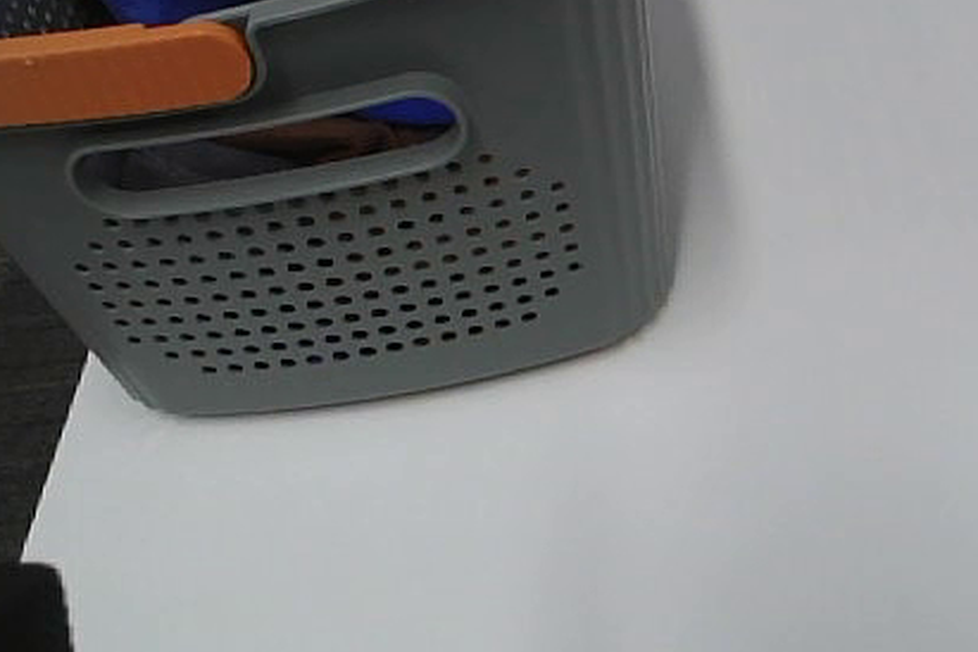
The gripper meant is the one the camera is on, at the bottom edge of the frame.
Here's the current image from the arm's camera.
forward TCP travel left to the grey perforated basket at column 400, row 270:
285 millimetres
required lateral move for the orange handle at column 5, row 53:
left
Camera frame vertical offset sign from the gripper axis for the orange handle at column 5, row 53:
up
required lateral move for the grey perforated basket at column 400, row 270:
left
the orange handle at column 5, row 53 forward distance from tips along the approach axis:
222 millimetres
